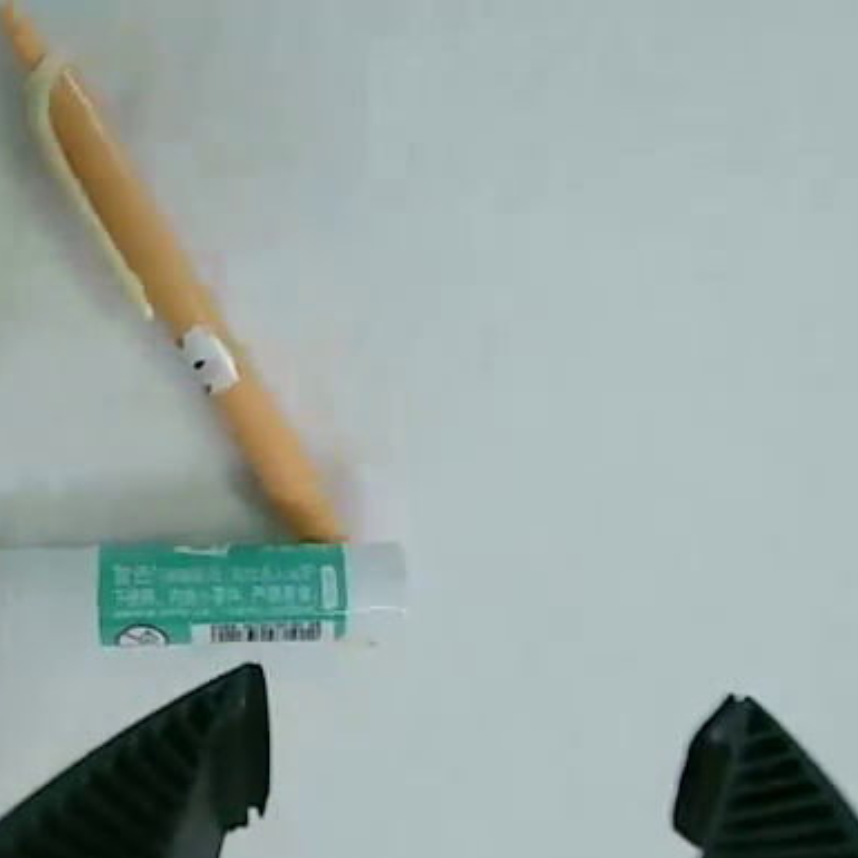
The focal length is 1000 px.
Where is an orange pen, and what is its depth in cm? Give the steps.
Location: (88, 161)
Opposite edges: (134, 296), (188, 263)
Span in the image = sqrt((188 - 134)^2 + (296 - 263)^2) = 63 px
Physical span: about 1.4 cm
Distance = focal length * physical span / span in the image = 1000 * 1.4 / 63 = 22.2 cm
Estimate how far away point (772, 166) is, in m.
0.268
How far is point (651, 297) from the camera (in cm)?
26.6
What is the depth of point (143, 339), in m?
0.231
